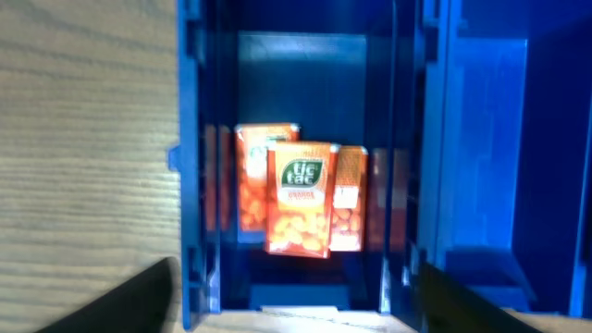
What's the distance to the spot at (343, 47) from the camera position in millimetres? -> 191 millimetres.
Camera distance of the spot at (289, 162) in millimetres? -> 164 millimetres.
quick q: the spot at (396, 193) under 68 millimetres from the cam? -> No.
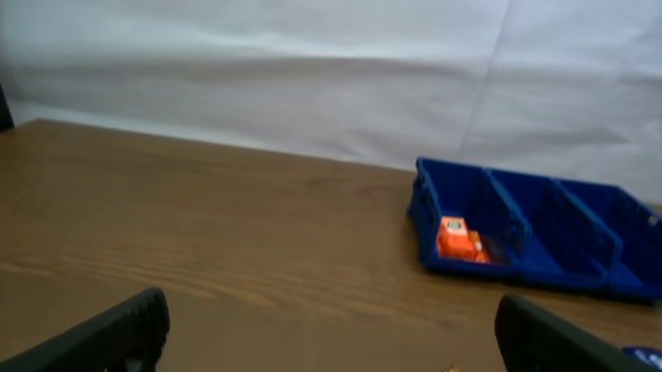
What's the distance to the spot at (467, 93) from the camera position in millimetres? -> 548 millimetres.
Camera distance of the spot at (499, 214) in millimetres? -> 411 millimetres.
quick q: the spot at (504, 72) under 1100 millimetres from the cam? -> Yes.
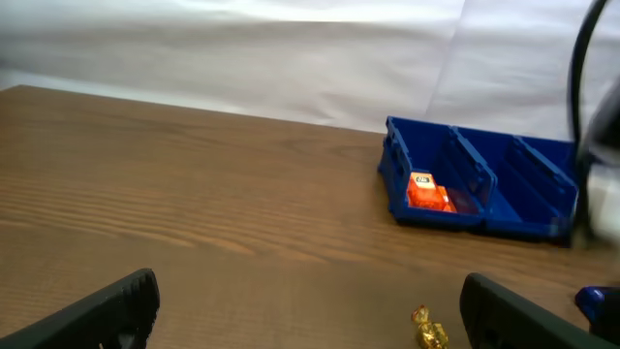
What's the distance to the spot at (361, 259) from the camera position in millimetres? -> 333 millimetres.
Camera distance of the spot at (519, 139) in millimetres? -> 445 millimetres.
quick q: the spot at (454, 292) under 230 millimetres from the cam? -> No.
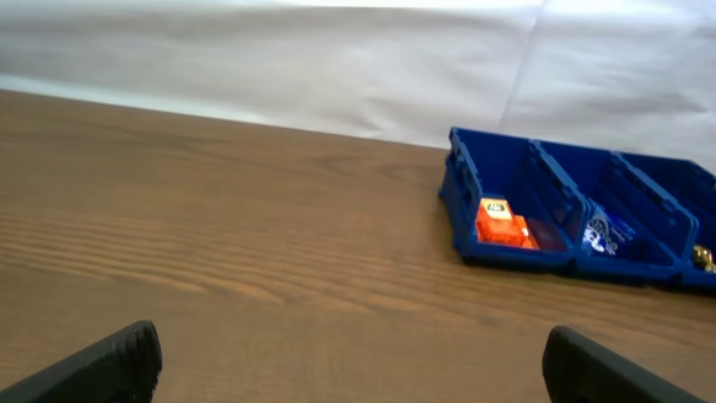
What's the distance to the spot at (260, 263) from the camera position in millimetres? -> 353 millimetres.
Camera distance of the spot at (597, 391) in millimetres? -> 74 millimetres.
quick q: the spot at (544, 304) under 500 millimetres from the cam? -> Yes.
